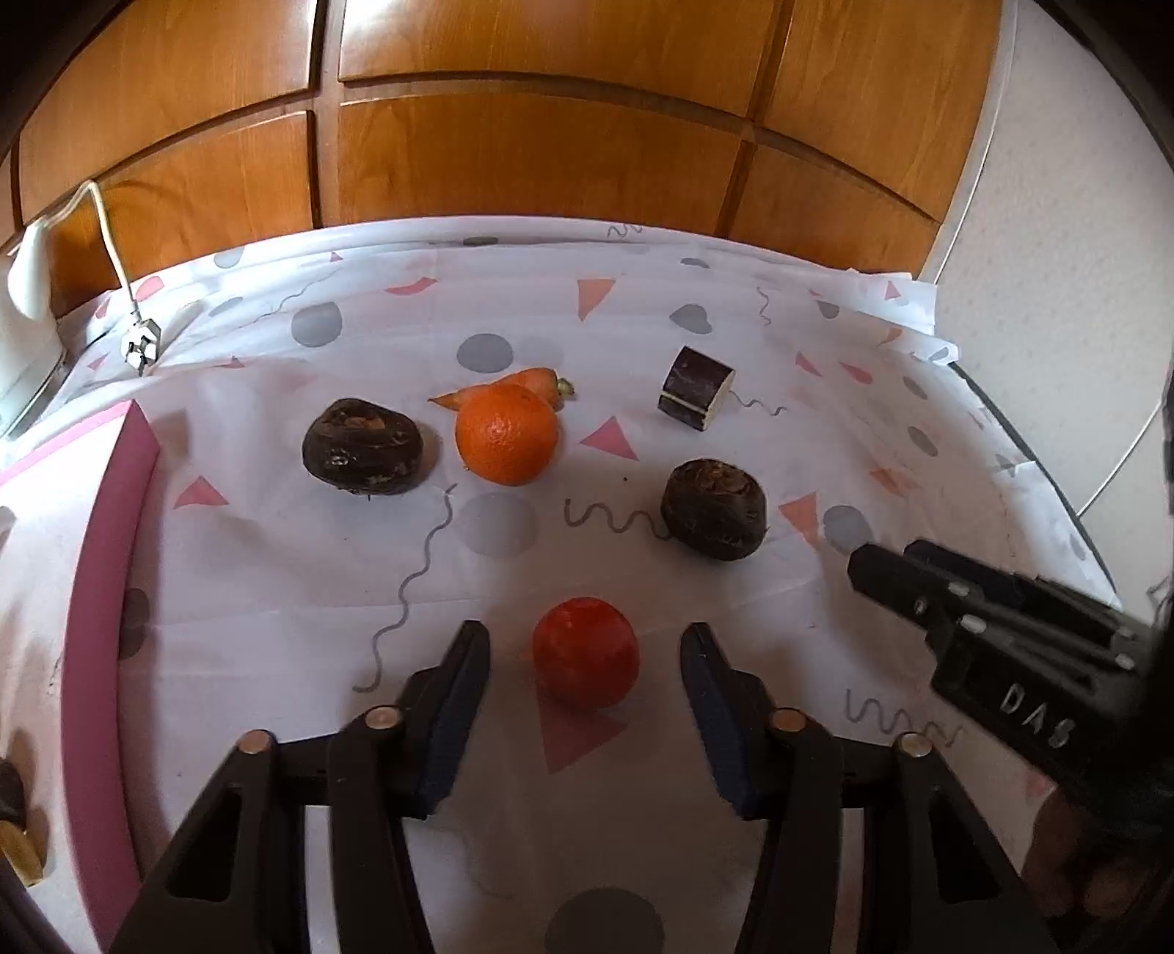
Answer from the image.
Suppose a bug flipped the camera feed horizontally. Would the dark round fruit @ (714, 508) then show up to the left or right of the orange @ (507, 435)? left
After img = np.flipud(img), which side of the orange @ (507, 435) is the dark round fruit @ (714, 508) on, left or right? right
